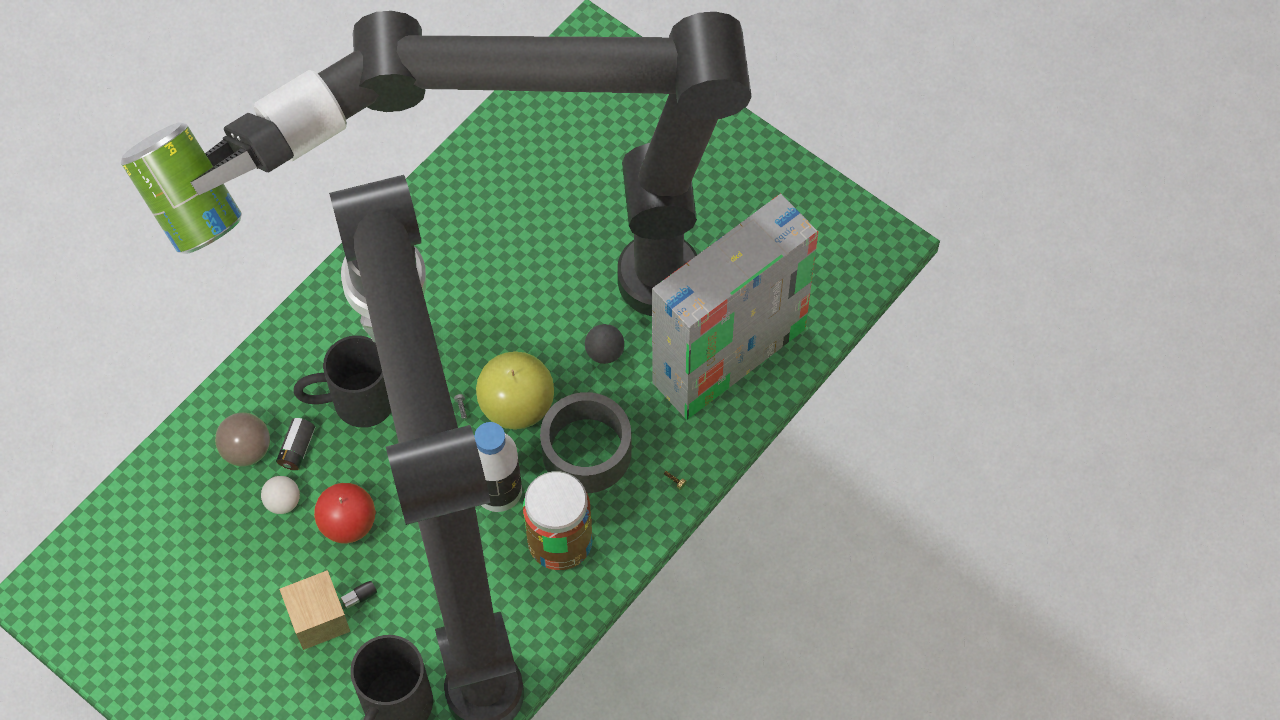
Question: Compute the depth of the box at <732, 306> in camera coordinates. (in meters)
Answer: Around 2.24 m.

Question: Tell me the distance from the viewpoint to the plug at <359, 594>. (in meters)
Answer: Around 2.30 m.

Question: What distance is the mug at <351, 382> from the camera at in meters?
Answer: Around 2.42 m.

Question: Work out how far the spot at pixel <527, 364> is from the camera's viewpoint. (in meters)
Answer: Around 2.35 m.

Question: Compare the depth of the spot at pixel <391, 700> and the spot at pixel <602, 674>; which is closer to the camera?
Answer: The spot at pixel <391, 700>.

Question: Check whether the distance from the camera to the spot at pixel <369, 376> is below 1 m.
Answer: No.

